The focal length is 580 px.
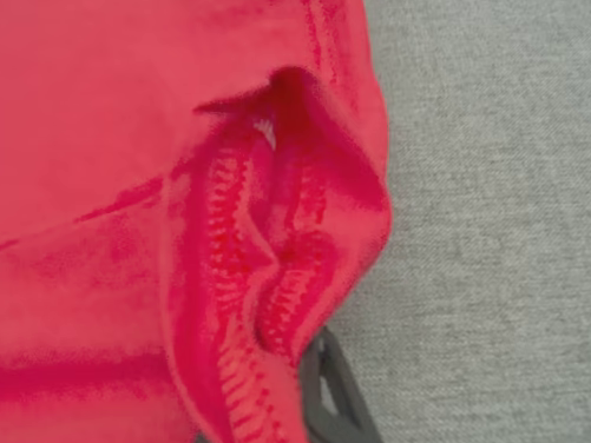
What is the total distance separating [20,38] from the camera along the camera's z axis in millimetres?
198

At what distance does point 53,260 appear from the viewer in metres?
0.129

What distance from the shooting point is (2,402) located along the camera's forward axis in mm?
113

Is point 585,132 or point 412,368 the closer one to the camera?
point 412,368

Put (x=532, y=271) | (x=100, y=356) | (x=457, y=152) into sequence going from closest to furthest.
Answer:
1. (x=100, y=356)
2. (x=532, y=271)
3. (x=457, y=152)

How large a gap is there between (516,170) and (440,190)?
22 mm

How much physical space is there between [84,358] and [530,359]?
9.5 cm

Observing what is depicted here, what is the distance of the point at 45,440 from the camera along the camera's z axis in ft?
0.352

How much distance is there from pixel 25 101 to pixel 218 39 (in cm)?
6.1

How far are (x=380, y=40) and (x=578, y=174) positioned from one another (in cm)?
8.0

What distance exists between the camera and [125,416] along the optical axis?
0.109 m

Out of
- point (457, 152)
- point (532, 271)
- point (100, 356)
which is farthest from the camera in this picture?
point (457, 152)

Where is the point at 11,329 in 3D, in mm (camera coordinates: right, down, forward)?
(-60, 23, 117)

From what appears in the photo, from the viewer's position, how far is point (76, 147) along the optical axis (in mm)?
161

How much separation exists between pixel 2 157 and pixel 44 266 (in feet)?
0.161

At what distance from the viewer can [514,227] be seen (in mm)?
150

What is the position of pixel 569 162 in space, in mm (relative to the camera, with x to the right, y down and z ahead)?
(74, -16, 165)

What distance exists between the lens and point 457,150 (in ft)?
0.551

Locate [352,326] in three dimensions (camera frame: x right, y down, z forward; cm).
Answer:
(1.3, 2.4, 13.2)

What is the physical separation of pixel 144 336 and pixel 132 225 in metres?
0.029

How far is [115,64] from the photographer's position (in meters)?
0.184

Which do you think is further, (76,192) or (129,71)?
(129,71)

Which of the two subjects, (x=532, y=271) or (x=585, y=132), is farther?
(x=585, y=132)
